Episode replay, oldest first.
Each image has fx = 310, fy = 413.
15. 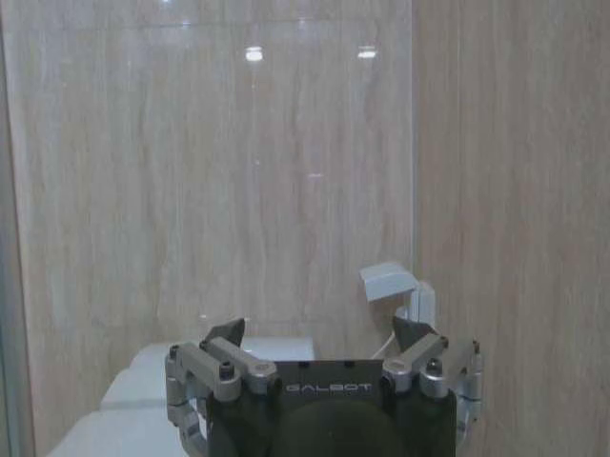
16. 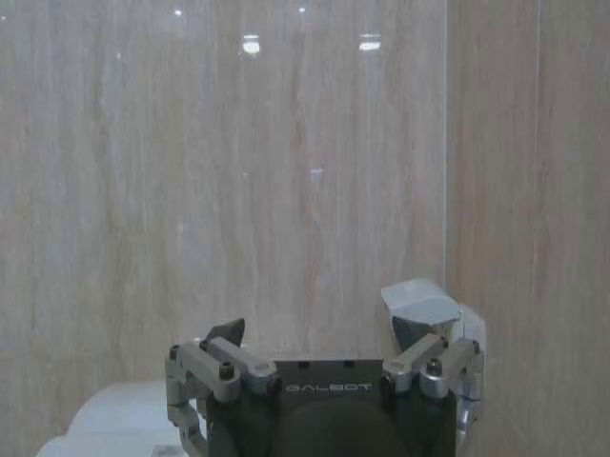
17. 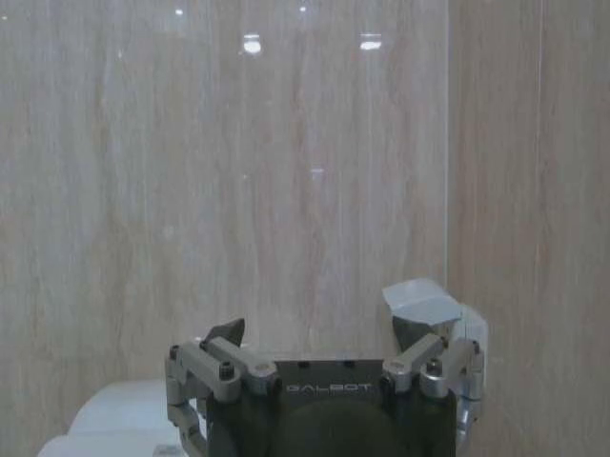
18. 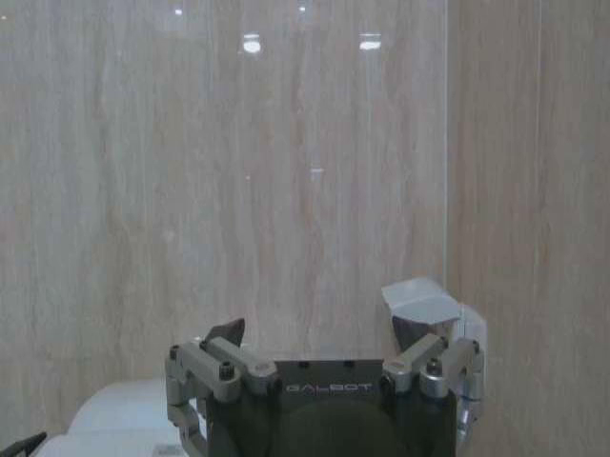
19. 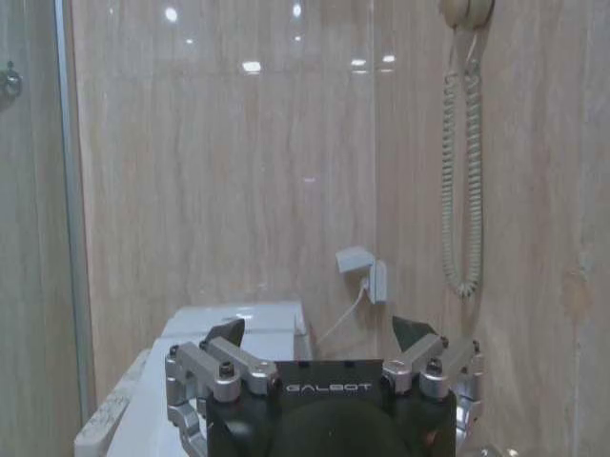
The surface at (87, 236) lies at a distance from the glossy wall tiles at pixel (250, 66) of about 708 millimetres.
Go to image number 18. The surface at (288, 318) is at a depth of 608 millimetres.
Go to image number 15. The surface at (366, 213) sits 765 millimetres from the camera.
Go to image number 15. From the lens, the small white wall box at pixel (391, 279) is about 650 millimetres away.
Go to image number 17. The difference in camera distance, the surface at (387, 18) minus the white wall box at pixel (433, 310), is 100 millimetres.
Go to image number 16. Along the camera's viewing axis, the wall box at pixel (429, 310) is 477 millimetres out.
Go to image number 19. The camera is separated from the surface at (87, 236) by 1057 millimetres.
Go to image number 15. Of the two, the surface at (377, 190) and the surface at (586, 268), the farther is the surface at (377, 190).
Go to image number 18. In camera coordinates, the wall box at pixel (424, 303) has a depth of 479 millimetres.
